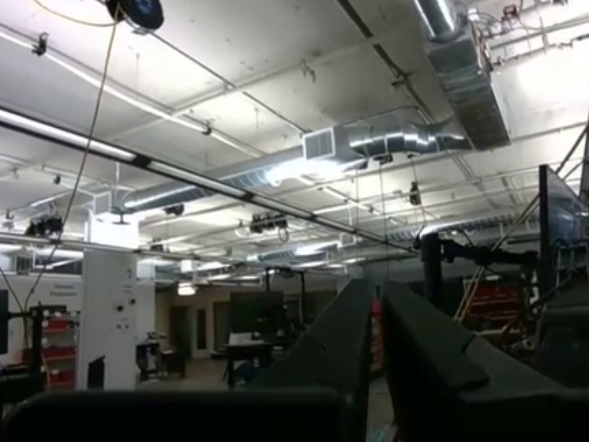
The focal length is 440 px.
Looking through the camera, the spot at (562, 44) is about 2.52 m away.
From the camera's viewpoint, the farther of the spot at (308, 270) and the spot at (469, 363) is the spot at (308, 270).
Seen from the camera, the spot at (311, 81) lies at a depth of 3.01 m.
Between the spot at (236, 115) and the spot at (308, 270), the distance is 2.10 m.
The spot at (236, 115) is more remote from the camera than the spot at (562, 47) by 0.83 m.
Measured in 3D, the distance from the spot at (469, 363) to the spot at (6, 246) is 5.53 m.
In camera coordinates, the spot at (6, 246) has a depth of 4.74 m.
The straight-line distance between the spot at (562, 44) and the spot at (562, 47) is 0.04 m.
